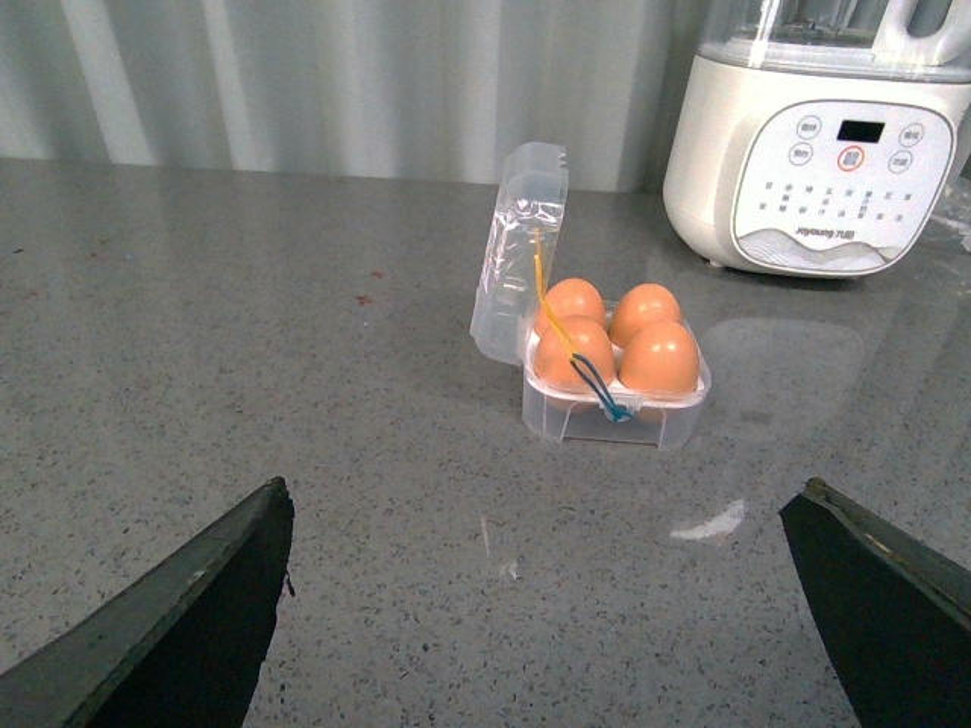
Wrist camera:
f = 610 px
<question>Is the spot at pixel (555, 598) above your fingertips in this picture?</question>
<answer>no</answer>
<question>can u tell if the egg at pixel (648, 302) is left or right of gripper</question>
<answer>right</answer>
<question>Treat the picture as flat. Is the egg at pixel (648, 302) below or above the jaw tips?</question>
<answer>above</answer>
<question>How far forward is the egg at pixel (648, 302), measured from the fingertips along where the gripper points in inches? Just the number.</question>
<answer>9.5</answer>
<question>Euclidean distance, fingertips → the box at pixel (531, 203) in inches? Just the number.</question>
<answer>8.7</answer>
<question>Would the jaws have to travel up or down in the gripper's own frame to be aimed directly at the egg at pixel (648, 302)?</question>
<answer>down</answer>
